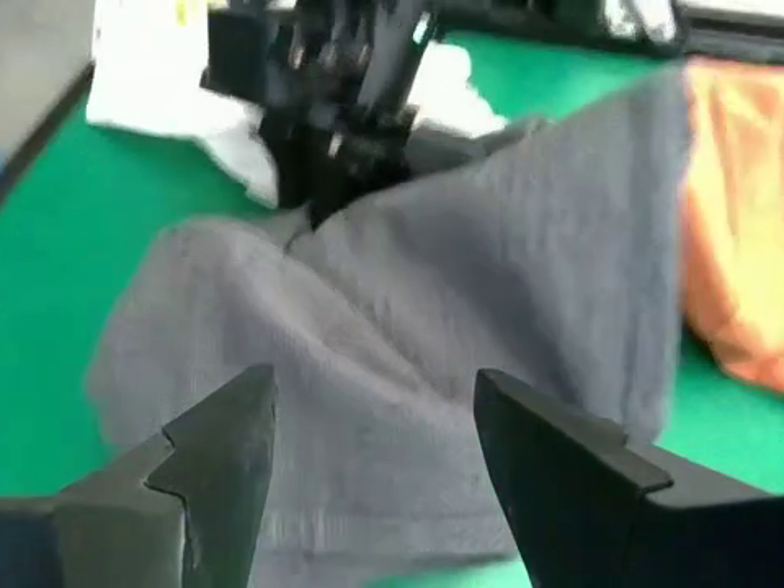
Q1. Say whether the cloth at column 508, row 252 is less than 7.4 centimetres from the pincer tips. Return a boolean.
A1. False

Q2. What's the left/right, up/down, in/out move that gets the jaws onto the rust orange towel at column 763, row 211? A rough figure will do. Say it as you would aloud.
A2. Right twenty-two centimetres / up zero centimetres / forward eighteen centimetres.

